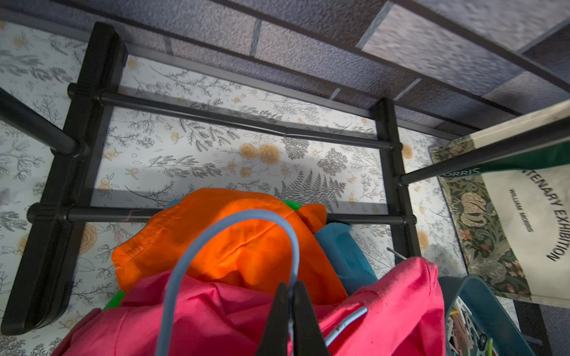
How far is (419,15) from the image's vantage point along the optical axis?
321 mm

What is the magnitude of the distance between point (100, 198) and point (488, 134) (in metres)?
0.731

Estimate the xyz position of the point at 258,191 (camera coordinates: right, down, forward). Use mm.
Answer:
(-53, 24, 357)

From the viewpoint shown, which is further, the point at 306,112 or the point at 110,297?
the point at 306,112

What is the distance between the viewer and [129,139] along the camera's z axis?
0.310 meters

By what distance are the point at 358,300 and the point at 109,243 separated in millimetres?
319

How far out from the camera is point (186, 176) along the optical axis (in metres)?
0.324

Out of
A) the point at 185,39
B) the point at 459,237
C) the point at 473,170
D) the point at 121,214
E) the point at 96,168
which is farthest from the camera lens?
the point at 459,237

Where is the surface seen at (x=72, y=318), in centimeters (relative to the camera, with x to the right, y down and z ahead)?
(-26.0, 16.1, 24.2)

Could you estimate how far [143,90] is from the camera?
33.5cm

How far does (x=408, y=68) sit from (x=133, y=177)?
1.770 ft

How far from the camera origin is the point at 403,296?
185mm

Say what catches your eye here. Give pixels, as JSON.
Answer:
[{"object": "light blue wire hanger", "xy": [234, 216]}]

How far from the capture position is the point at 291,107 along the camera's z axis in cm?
42.7

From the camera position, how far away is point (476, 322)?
0.431 m

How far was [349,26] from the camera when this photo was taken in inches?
13.31

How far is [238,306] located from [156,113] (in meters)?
0.287

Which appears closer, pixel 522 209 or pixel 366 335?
pixel 366 335
